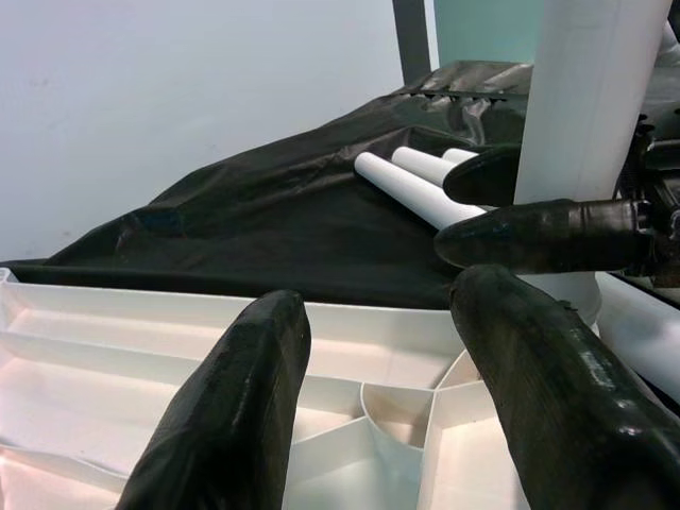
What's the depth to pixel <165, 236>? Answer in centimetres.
Roughly 37.0 cm
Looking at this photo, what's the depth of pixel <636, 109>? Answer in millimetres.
Roughly 141 mm
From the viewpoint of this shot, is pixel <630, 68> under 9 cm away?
No
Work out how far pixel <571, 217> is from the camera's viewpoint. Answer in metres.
Roughly 0.155 m
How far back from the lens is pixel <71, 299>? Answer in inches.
Roughly 11.7 in
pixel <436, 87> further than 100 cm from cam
No
